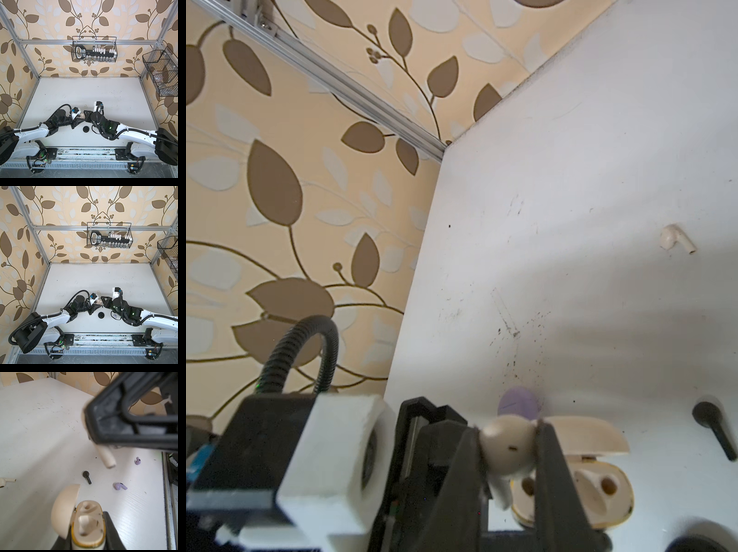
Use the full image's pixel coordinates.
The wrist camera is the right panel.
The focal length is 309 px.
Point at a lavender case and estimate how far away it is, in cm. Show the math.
Pixel: (519, 402)
Edges: (500, 399), (540, 405)
Span in the image = √((540 − 500)² + (405 − 399)²) = 40 px
Physical span ≈ 4.3 cm
Distance = focal length × physical span ÷ span in the image = 309 × 4.3 ÷ 40 = 33.2 cm
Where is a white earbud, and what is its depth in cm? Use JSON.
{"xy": [505, 447], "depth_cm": 8.7}
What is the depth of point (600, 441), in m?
0.135
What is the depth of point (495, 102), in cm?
67.0
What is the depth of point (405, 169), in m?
0.770
